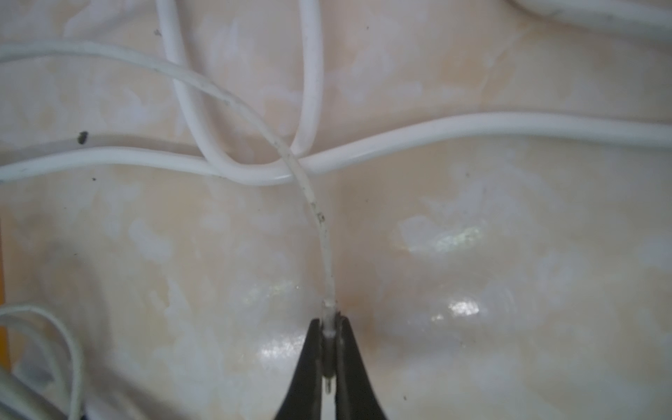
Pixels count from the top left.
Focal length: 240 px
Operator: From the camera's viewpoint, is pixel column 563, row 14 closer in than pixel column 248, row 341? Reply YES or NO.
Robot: YES.
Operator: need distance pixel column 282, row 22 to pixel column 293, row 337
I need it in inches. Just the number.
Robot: 5
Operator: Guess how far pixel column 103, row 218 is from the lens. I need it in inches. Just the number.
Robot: 4
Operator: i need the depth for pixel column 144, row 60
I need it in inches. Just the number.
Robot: 4
